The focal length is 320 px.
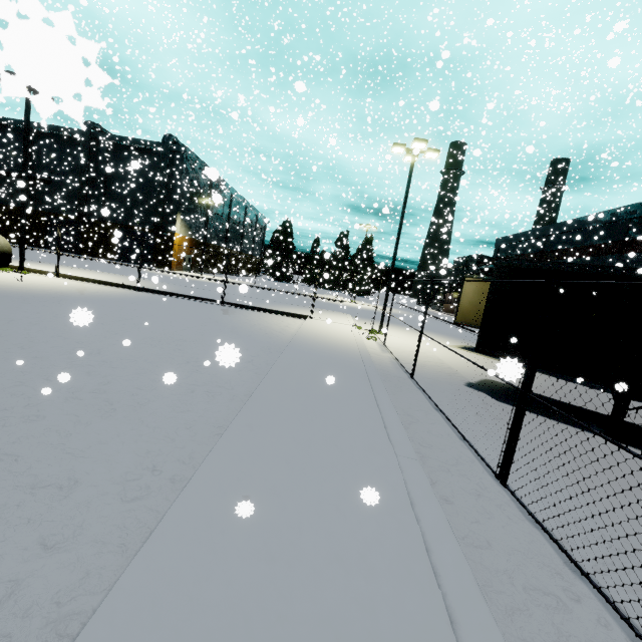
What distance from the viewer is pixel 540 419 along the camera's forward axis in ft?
27.3

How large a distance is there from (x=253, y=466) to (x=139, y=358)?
199 inches

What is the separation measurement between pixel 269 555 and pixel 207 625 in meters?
0.68

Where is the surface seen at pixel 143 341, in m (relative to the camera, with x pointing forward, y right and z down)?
(8.95, -4.93, 0.57)

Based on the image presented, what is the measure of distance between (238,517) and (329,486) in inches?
44.7

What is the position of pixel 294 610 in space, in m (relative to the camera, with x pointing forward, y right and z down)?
(2.33, -0.19, 2.10)

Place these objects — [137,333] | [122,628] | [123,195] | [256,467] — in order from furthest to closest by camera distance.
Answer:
[123,195], [137,333], [256,467], [122,628]

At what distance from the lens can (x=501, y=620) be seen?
8.75ft

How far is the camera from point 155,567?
8.11ft

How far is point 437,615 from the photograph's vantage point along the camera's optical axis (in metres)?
2.47

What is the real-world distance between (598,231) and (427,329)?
15.3 meters

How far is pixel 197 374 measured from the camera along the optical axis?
7.10 m

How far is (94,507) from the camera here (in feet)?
10.2

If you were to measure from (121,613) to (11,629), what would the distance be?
68 centimetres

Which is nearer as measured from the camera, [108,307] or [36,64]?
[36,64]

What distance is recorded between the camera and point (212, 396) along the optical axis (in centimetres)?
608

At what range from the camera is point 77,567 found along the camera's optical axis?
252cm

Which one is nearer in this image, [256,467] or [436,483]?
[256,467]

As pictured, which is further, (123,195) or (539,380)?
(123,195)

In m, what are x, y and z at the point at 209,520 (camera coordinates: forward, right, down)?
(3.00, -1.05, 1.86)

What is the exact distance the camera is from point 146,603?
2.22 metres

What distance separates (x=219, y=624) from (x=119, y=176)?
51.7 metres

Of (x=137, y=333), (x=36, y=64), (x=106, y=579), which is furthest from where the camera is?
(x=137, y=333)
